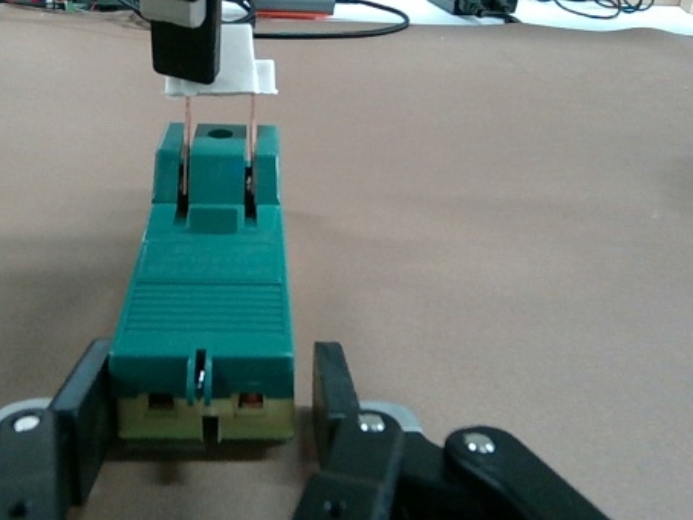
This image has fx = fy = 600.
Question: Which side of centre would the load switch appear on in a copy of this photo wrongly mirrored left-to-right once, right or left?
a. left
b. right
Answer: b

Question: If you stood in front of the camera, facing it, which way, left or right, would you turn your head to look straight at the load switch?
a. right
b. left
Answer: a

